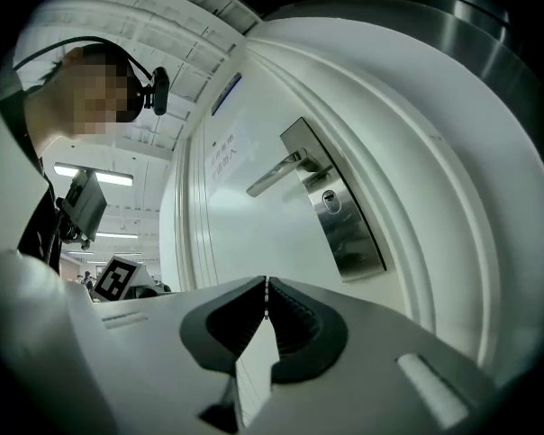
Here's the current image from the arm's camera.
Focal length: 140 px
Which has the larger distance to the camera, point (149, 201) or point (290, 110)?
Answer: Point (149, 201) is the more distant one.
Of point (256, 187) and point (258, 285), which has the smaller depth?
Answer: I'd say point (258, 285).
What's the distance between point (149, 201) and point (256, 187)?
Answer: About 366.2 cm.
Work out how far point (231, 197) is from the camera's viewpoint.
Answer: I'd say 43.8 cm.
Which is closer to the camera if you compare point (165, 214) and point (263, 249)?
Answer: Point (263, 249) is closest.
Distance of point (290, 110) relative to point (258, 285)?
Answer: It's about 37.6 cm.
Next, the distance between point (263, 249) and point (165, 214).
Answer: That's roughly 163.9 cm.
